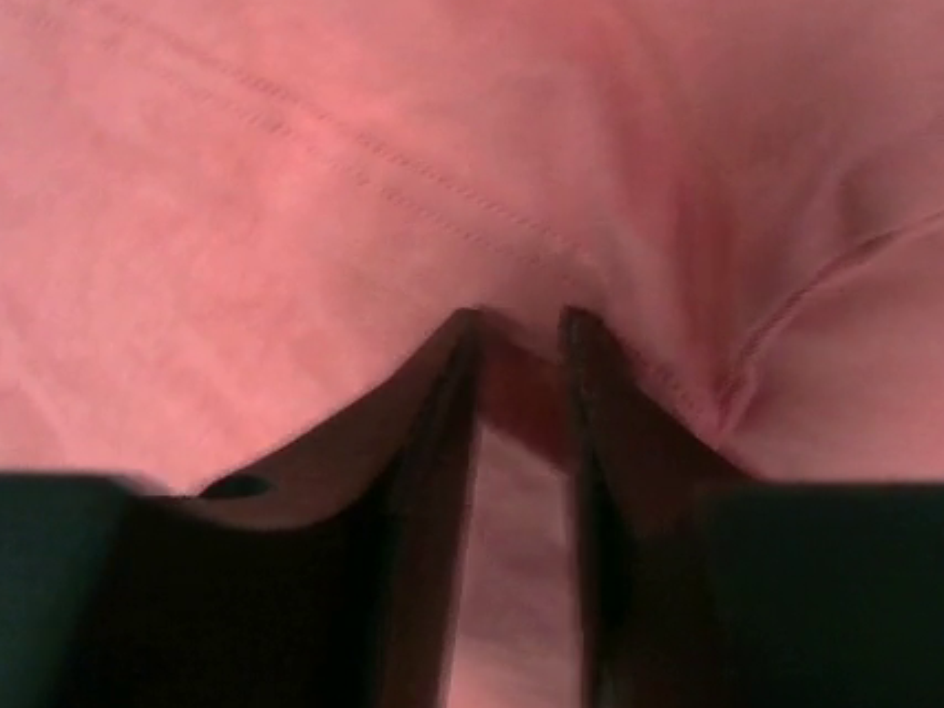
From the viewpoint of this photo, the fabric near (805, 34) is 126 mm away.
